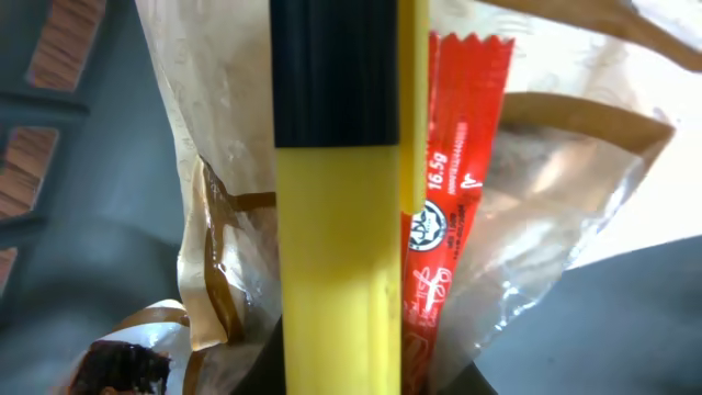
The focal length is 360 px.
1. Need depth of pixel x=683, y=273 from the camera. Use cm. Roughly is fine. Tell me briefly.
Close to 13 centimeters.
2. How far is pixel x=550, y=308 located from pixel x=653, y=209? Use cm. Roughly is fine. Tell me briefly.
Straight line: 5 centimeters.
3. What distance separates pixel x=113, y=233 from the camera? Use cm. Roughly is fine. Answer in a sentence.
The camera is 11 centimeters from pixel x=113, y=233.
4. is the camera less than 4.8 centimeters away from pixel x=653, y=209
Return a boolean.
false
5. Camera distance of pixel x=196, y=51? Use cm. Roughly is fine. Tell me briefly.
Around 9 centimeters.
6. Work out how far pixel x=125, y=191 is from the camera's viewpoint. Use cm. Roughly is fine. Answer in a sentence.
I'd say 11 centimeters.
